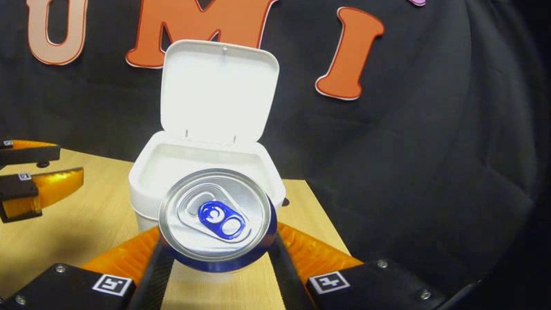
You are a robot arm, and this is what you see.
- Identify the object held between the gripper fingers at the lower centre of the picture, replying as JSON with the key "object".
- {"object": "drink can"}
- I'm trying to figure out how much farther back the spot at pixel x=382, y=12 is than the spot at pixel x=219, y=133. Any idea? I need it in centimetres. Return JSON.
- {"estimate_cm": 6.2}
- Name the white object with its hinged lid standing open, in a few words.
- a white plastic container
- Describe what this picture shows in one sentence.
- A gripper with orange fingers holds a silver-topped drink can with a blue tab in front of an open white container on a wooden table, with a black cloth backdrop and orange letters behind.
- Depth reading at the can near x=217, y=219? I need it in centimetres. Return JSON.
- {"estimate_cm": 11.1}
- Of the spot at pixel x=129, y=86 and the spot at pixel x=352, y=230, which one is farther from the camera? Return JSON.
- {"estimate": "spot at pixel x=352, y=230"}
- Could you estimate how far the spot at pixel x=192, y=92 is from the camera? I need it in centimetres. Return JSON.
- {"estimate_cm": 32.1}
